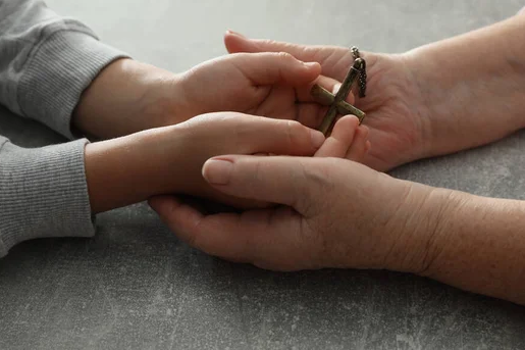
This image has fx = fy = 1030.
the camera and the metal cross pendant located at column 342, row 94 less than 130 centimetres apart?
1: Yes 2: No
1
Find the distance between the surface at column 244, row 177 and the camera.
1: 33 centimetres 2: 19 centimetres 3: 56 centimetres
3
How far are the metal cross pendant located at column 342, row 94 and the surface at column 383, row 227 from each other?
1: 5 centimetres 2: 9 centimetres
2
